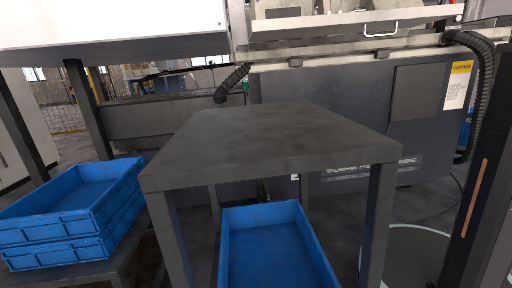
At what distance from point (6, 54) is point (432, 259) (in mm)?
1504

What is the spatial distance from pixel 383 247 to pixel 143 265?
1.038m

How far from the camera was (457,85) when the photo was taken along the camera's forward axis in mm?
1108

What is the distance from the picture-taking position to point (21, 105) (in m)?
2.077

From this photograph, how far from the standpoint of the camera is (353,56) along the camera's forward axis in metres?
0.993

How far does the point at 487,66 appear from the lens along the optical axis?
0.973m

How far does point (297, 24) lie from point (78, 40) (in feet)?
2.124

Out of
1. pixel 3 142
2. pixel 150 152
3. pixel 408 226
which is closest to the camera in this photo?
pixel 408 226

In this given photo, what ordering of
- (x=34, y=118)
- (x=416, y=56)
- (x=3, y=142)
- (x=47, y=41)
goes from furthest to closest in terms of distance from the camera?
(x=34, y=118) > (x=3, y=142) > (x=416, y=56) > (x=47, y=41)

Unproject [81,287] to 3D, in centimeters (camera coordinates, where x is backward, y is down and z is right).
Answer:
(-92.8, 61.4, -74.6)

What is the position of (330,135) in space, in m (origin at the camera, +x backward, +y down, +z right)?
(-0.398, -0.016, 0.137)

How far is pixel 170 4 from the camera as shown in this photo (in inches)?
22.89

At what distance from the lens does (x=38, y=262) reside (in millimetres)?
698

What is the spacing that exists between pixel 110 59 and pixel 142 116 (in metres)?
0.380

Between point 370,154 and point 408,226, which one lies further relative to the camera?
point 408,226

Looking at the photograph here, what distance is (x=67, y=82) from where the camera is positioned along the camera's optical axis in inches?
343.00

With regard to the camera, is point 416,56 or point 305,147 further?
point 416,56

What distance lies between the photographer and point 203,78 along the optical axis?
9.156m

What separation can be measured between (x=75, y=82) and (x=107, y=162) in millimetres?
381

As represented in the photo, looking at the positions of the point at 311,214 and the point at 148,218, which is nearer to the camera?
the point at 148,218

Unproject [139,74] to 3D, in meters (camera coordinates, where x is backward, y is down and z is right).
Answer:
(-4.374, -1.401, -2.348)

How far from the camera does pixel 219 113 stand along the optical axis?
683 millimetres

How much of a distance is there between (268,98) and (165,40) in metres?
0.507
